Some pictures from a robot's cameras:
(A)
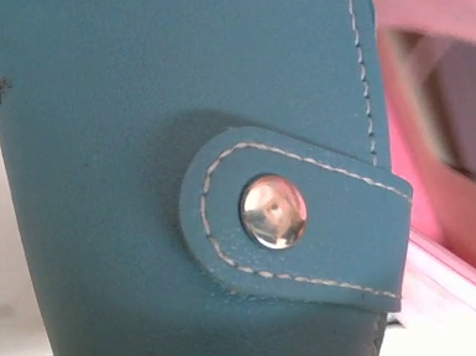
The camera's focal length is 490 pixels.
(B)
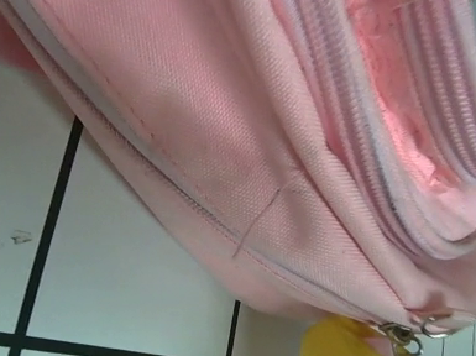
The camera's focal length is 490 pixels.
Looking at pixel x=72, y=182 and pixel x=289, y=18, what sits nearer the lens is pixel x=289, y=18.
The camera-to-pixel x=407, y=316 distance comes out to 14.7 cm.
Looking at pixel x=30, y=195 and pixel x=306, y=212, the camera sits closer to pixel x=306, y=212.
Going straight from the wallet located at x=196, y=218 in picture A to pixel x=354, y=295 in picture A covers 2.5 cm.
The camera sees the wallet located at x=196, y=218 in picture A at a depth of 5.6 cm.
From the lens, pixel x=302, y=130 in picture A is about 6.3 cm away.
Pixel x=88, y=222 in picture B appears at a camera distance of 16.3 cm.
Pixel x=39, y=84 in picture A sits 6.0 cm from the camera.
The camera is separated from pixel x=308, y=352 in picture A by 6.4 cm.
